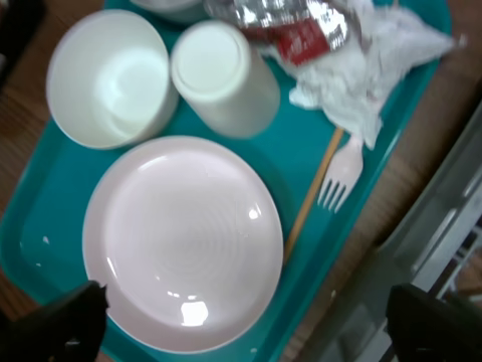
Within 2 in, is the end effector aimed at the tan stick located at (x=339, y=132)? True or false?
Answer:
false
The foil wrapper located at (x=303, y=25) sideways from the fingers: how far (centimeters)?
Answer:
About 4.0 cm right, I think.
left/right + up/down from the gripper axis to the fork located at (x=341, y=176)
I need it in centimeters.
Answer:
It's 7.7 cm right and 3.7 cm down.
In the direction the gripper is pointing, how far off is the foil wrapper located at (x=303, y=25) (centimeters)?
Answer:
About 18.3 cm, forward only.
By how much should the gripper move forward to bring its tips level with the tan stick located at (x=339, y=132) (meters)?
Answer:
Estimated 0.193 m.
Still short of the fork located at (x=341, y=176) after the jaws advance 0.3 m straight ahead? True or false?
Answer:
false
